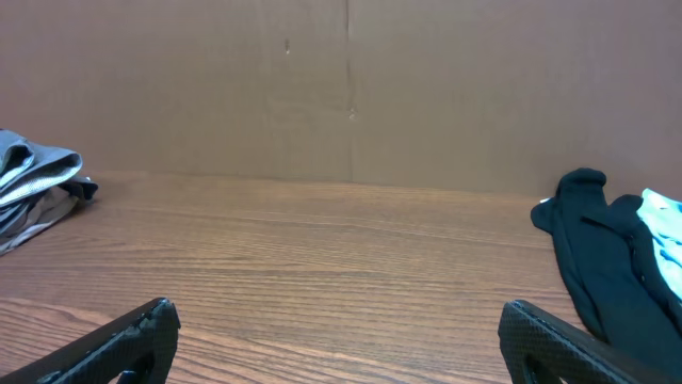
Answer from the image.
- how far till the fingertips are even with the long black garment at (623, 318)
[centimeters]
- It's 16 cm.
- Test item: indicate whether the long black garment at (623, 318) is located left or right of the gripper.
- Pretty sure it's right.
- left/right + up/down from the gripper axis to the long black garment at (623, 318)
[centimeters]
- The gripper should go 26 cm right and 16 cm down.
